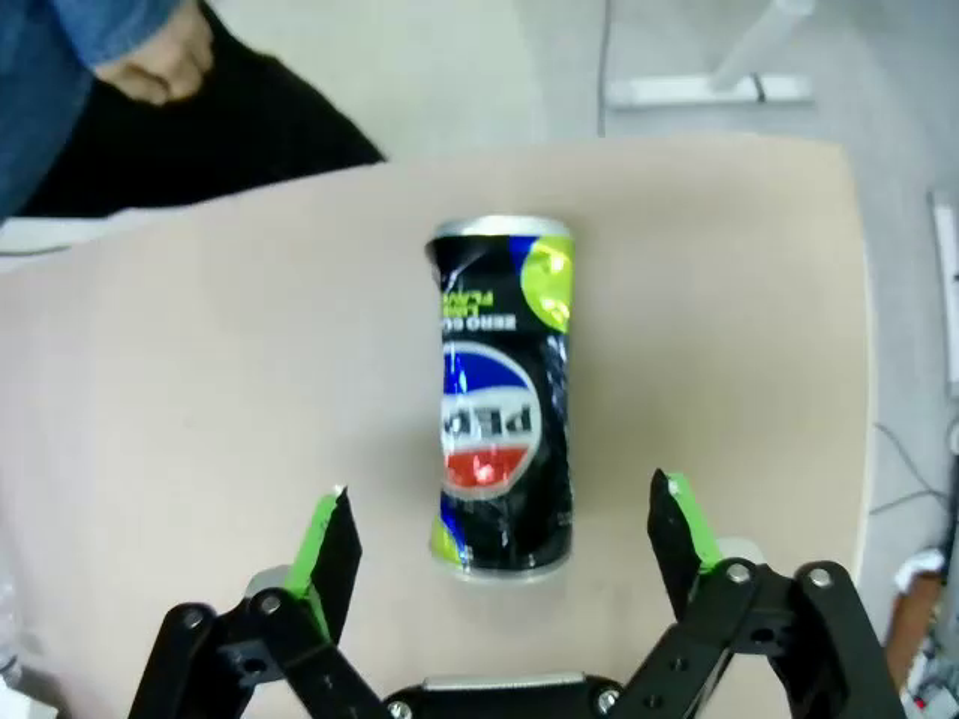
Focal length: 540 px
Okay, and how long is the dark can? Answer in mm. Answer: 109
Any idea how wide the dark can is? Answer in mm. Answer: 38
depth of the dark can
Answer in mm. Answer: 157
